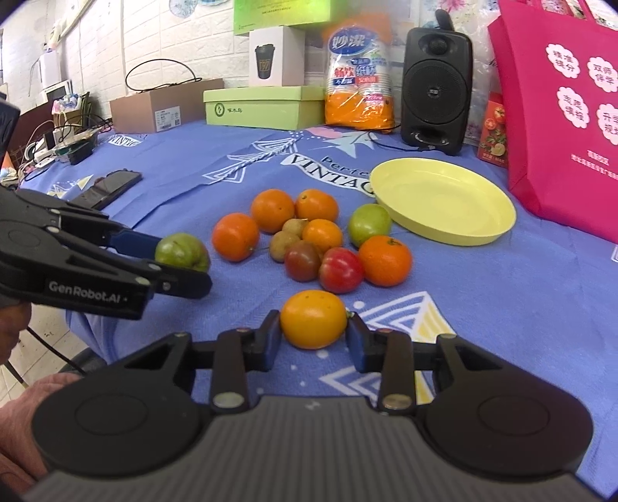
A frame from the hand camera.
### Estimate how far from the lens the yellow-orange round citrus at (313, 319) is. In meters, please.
0.122 m

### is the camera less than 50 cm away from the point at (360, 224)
yes

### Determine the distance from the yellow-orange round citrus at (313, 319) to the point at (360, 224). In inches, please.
5.2 in

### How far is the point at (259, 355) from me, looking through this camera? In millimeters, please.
91 mm

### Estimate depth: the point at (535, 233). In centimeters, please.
26.3 cm

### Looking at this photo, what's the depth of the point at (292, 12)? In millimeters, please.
458 mm

